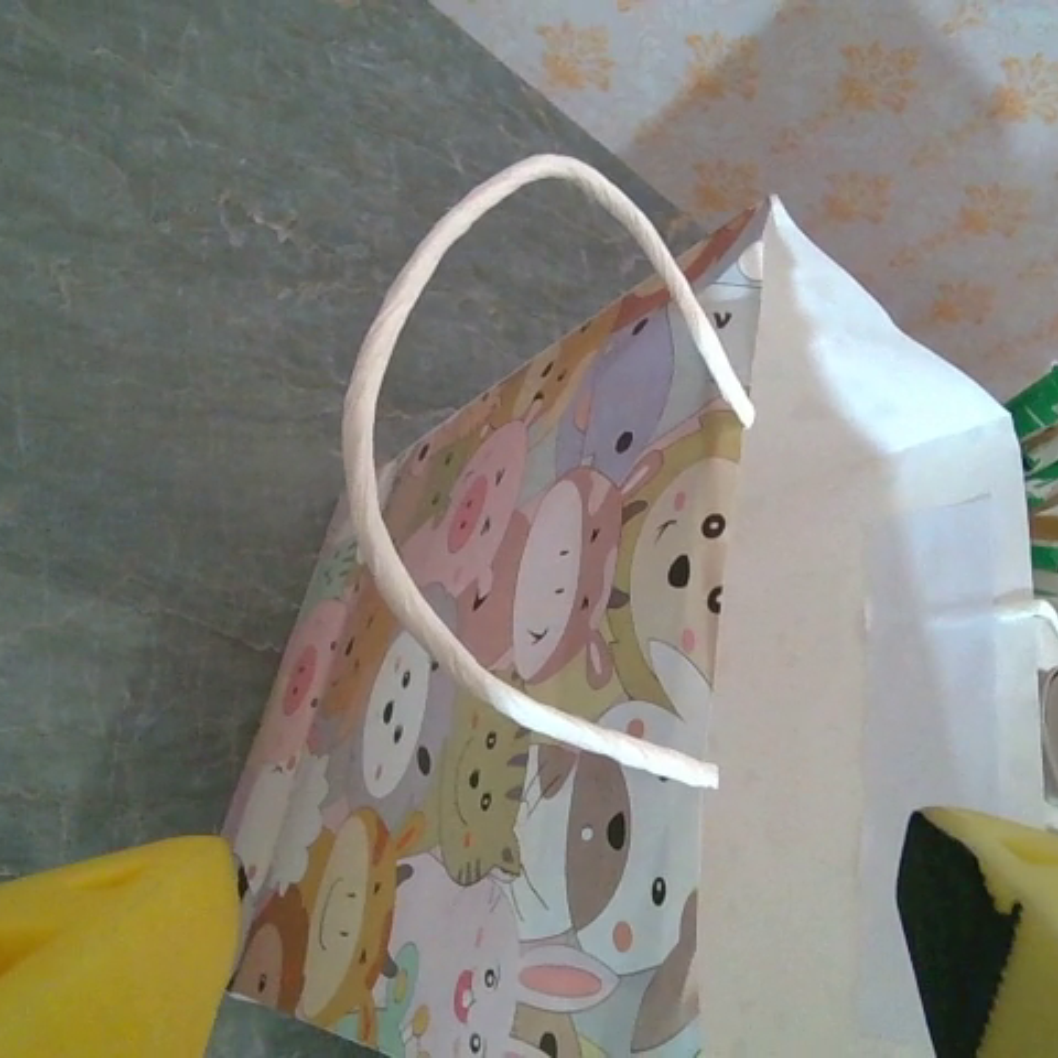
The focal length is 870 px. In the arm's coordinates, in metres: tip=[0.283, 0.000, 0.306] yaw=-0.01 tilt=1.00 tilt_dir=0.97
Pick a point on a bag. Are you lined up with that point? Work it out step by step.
Bag: at (479, 854)
Going straight down, the gripper lands at: (37, 835)
Offset right in the image ≈ 0.055 m
Offset up in the image ≈ -0.003 m
Image right, in the arm's axes = (cos(yaw), sin(yaw)) = (cos(-0.01), sin(-0.01)) = (1.000, -0.010)
Image up, in the arm's axes = (-sin(yaw), cos(yaw)) = (0.010, 1.000)
Move = offset right × image right + offset up × image up = 0.055 × (1.000, -0.010) + (-0.003) × (0.010, 1.000) = (0.055, -0.004) m
Target = tip + move = (0.283, 0.000) + (0.055, -0.004) = (0.338, -0.004) m
Length of the move = √(0.055² + (-0.004)²) = 0.055 m
Lined up (within 0.02 m)? 0.055 ≥ 0.02, so no
